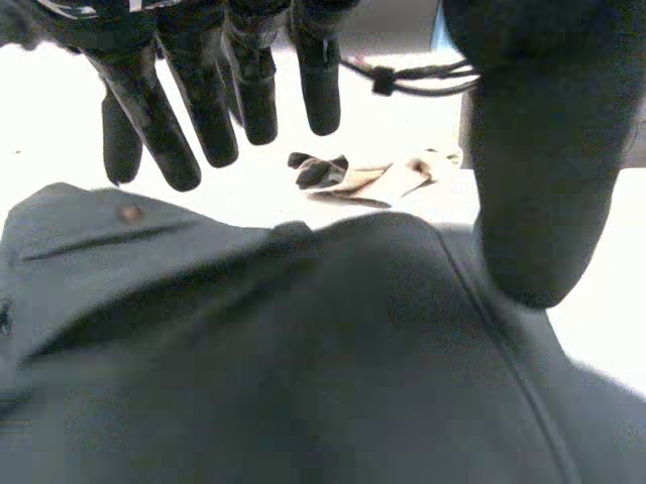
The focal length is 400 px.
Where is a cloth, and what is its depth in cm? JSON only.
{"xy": [378, 182], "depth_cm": 54.3}
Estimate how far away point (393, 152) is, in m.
0.562
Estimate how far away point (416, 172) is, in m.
0.569
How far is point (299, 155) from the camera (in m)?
0.636
